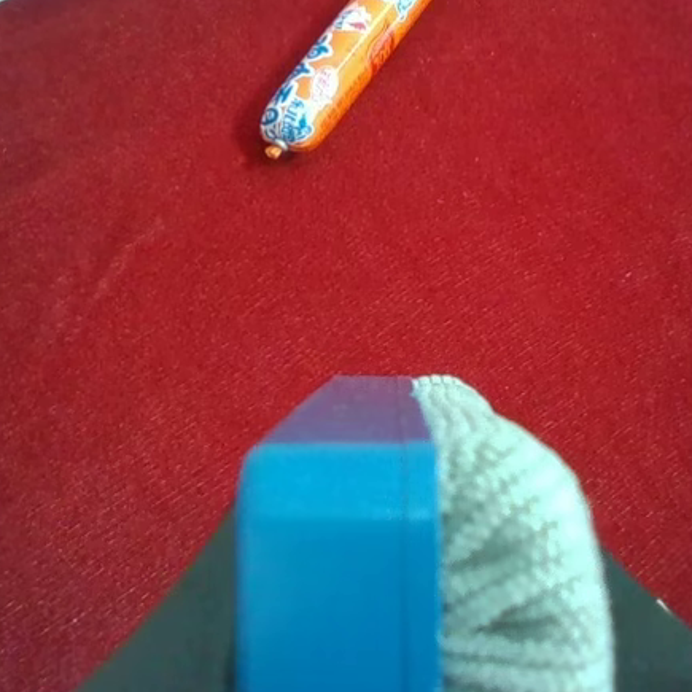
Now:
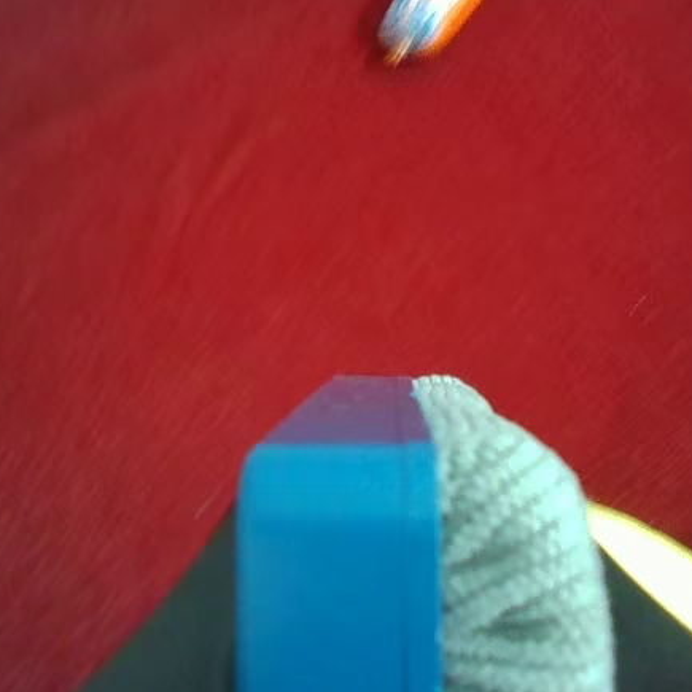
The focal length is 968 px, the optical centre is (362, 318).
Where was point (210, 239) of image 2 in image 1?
[94, 340]
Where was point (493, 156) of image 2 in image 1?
[373, 244]
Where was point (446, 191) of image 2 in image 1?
[327, 280]
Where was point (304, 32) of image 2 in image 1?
[184, 138]
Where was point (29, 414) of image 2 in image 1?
out of view
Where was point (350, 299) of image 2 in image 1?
[235, 390]
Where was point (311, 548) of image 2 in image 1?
moved
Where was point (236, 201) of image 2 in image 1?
[119, 301]
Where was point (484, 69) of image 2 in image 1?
[361, 162]
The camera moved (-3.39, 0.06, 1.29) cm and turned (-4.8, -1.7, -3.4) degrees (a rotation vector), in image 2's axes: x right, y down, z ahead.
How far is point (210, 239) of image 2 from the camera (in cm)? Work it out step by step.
In image 1: (94, 340)
Lens distortion: small
With the camera's turn undone = (94, 340) rotated by (4.8, 1.7, 3.4) degrees = (126, 244)
Disparity in x = 126 − 210 = -84 px
Pixels from centre = 126 − 362 = -236 px
Depth = (focal length × move right − pixels from centre × move ahead) / disparity = (968 × (-3.39) − (-236) × 1.29) / (-84) = (-3281.52 − (-304.44)) / (-84) = -2977.08 / (-84) = 35.4 cm
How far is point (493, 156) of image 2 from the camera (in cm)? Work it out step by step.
In image 1: (373, 244)
Lens distortion: small
With the camera's turn undone = (373, 244) rotated by (4.8, 1.7, 3.4) degrees = (409, 163)
Disparity in x = 409 − 493 = -84 px
Pixels from centre = 409 − 362 = 47 px
Depth = (focal length × move right − pixels from centre × move ahead) / disparity = (968 × (-3.39) − 47 × 1.29) / (-84) = (-3281.52 − 60.63) / (-84) = -3342.15 / (-84) = 39.8 cm
